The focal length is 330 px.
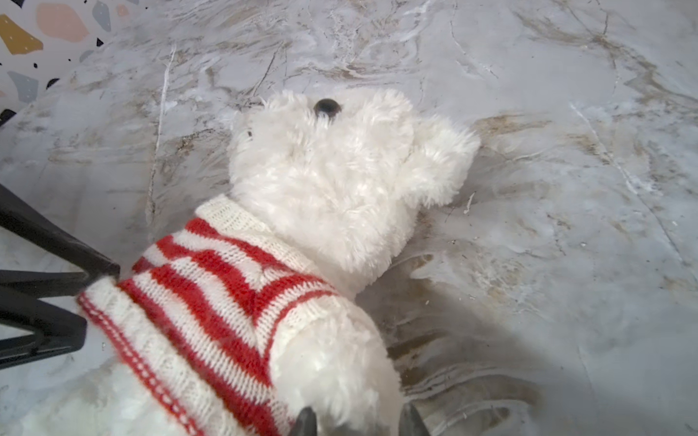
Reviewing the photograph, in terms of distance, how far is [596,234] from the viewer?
7.97 inches

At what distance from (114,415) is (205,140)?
0.264 meters

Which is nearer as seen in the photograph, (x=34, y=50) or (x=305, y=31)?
(x=305, y=31)

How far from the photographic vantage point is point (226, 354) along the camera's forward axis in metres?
0.123

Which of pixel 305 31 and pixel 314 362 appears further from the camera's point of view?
pixel 305 31

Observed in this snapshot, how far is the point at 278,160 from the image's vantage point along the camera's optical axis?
16.6cm

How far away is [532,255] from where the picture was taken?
0.205 metres

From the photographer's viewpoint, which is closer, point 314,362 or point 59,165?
point 314,362

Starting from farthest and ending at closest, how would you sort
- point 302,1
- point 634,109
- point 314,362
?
point 302,1 > point 634,109 > point 314,362

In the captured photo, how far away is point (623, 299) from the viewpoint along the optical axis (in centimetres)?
18.0

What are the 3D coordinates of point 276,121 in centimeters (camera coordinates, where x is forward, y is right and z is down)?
(17.3, -3.7, -4.6)

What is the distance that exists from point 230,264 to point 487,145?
0.209 m

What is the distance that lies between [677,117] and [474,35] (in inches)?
7.07

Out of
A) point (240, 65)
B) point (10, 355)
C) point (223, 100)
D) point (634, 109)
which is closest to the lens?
point (10, 355)

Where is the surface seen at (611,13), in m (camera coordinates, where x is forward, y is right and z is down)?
(0.302, 0.238, -0.173)

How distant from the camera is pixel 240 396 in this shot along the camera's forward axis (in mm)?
117

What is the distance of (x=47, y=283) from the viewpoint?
0.169 metres

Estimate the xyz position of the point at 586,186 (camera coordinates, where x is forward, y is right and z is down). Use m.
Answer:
(0.221, 0.162, -0.020)

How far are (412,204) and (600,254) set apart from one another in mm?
127

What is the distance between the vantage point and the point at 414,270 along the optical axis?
0.719 ft

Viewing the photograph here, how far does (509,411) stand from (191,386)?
154 mm

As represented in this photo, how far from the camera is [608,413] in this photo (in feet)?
0.509

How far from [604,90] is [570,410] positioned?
228 millimetres
